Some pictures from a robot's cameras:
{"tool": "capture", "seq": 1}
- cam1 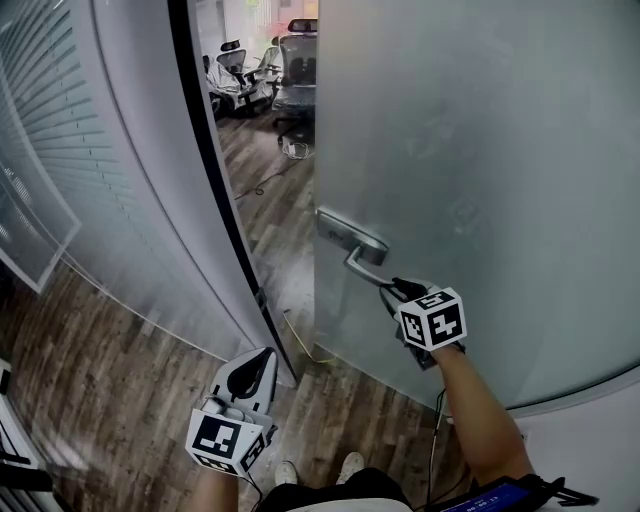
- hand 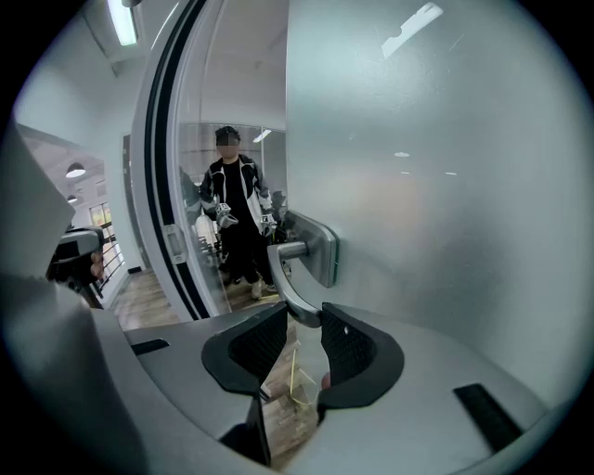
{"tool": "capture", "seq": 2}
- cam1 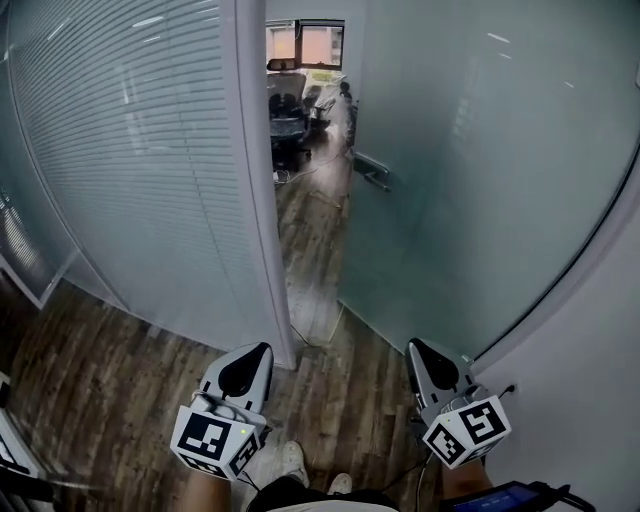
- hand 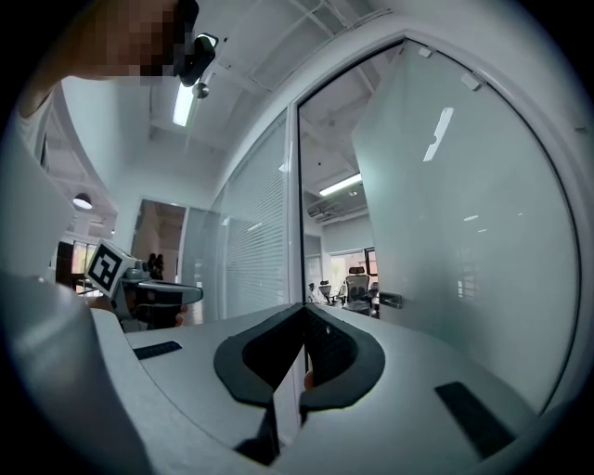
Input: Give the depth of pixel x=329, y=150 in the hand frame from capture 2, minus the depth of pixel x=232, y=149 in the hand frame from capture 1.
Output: 1.65 meters
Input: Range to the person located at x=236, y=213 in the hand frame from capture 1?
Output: Roughly 1.18 meters
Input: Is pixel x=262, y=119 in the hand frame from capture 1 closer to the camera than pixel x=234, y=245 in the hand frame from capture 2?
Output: Nope
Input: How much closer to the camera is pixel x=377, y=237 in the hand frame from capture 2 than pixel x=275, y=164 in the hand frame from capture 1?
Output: 2.31 meters
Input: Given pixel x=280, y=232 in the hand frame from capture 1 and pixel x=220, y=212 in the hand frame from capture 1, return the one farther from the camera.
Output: Pixel x=280, y=232 in the hand frame from capture 1
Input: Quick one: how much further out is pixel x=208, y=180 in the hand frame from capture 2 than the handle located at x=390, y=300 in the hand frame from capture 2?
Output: Roughly 1.72 meters
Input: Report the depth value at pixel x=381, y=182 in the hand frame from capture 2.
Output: Roughly 0.72 meters
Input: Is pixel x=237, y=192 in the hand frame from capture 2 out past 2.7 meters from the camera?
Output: Nope
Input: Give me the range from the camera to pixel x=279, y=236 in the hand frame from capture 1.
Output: Roughly 2.62 meters
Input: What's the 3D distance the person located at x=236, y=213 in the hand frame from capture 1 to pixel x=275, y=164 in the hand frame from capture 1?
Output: Roughly 2.42 meters
